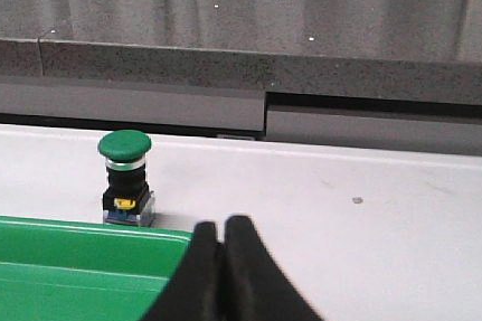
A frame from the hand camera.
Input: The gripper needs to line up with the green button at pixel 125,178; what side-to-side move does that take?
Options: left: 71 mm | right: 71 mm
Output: left: 71 mm
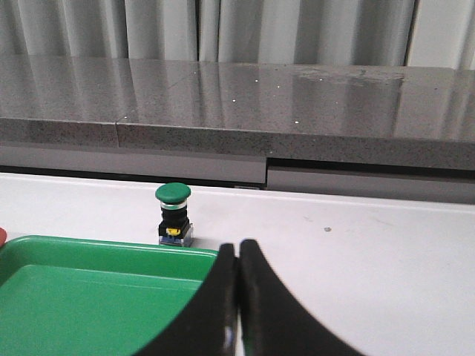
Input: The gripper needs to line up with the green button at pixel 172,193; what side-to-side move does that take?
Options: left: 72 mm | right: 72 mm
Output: left: 72 mm
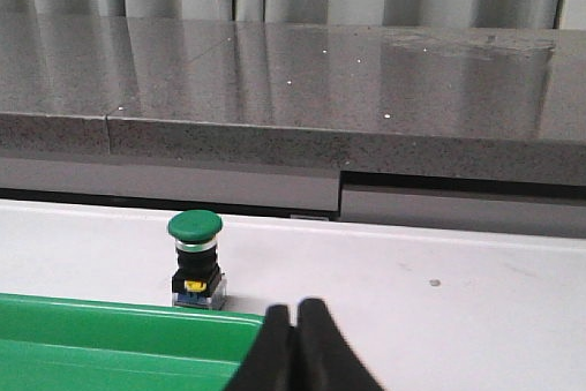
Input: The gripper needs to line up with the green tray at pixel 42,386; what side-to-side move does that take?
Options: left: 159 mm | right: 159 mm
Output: left: 159 mm
